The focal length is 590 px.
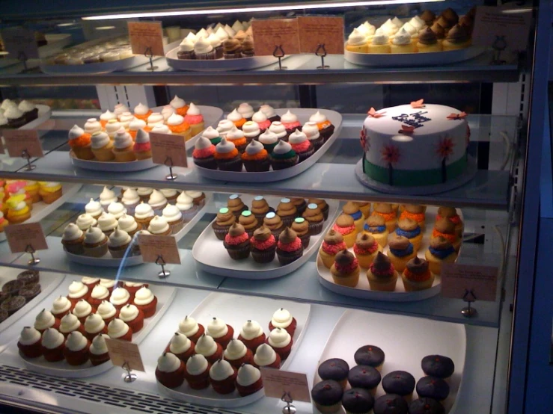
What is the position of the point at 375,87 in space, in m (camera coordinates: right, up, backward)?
(0.76, 0.92, -4.49)

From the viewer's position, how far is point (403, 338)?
2.65m

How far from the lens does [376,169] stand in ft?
6.66

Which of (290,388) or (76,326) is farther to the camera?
(76,326)

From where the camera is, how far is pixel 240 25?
246cm

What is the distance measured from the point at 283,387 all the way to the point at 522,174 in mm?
1214

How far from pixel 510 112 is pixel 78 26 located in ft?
6.19

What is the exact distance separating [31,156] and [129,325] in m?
0.92

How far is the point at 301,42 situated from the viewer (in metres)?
1.94

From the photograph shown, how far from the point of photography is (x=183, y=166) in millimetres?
2309

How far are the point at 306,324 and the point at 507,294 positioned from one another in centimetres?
97

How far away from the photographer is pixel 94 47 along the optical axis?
96.0 inches

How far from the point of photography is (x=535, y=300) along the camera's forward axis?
1.79m

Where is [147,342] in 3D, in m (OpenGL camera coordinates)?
(-0.63, -0.67, -2.87)

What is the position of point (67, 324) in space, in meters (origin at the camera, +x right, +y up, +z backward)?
(-1.04, -0.59, -2.91)

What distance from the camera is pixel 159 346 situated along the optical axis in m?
2.83

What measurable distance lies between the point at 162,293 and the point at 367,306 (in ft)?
4.46

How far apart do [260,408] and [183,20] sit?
5.50ft

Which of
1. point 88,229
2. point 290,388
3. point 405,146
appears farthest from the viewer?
point 88,229

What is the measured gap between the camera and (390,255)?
2.34 m

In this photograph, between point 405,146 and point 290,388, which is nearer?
point 405,146

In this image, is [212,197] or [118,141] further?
[212,197]

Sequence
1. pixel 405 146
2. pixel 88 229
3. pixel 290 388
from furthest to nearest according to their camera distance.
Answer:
pixel 88 229, pixel 290 388, pixel 405 146
